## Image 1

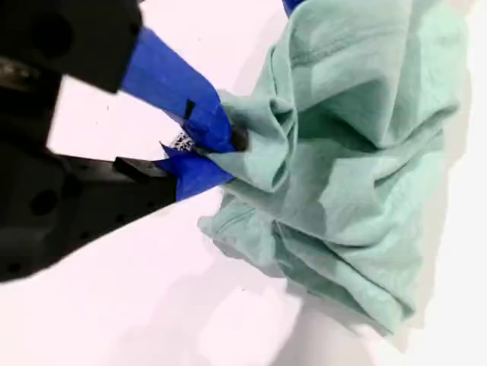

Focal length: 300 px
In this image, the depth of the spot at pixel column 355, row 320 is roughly 0.134 meters.
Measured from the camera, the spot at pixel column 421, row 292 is 0.122 meters away.
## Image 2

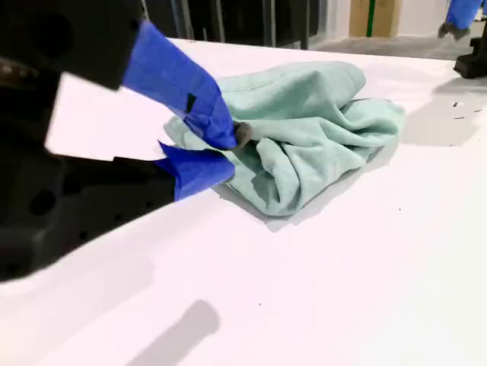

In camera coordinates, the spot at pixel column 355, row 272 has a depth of 0.127 meters.
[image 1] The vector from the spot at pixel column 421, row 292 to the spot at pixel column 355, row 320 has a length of 0.031 meters.
